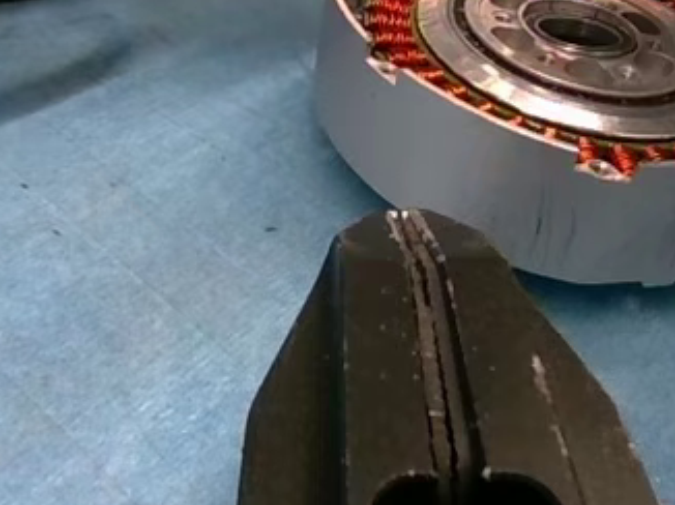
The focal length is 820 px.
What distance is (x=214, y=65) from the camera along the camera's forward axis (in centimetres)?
16.8

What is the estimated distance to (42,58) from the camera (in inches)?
6.32

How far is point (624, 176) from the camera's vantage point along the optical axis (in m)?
0.113

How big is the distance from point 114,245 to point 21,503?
0.043 m

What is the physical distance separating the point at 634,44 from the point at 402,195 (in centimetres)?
5.5

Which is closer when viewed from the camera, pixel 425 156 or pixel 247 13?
pixel 425 156

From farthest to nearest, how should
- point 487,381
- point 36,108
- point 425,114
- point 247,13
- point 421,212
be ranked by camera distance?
point 247,13, point 36,108, point 425,114, point 421,212, point 487,381

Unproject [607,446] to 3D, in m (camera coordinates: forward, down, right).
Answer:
(0.064, 0.015, 0.021)

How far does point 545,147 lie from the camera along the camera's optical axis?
0.368 feet

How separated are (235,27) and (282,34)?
0.011m

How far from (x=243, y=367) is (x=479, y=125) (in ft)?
0.157

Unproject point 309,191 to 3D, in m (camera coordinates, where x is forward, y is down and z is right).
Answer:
(0.145, -0.011, -0.005)

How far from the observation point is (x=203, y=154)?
0.483ft

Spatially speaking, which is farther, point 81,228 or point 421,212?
point 81,228

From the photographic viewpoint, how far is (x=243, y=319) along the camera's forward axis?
0.122 meters

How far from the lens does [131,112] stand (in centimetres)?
15.3

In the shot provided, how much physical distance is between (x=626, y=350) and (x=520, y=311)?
6.2 cm

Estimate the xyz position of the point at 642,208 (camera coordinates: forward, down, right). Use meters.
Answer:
(0.116, -0.006, 0.044)

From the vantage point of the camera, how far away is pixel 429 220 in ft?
0.312

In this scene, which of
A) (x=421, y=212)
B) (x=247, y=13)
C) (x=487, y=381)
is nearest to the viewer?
(x=487, y=381)

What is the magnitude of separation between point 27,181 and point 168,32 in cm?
5.6

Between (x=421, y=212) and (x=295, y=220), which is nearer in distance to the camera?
(x=421, y=212)

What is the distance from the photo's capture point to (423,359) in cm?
7.0
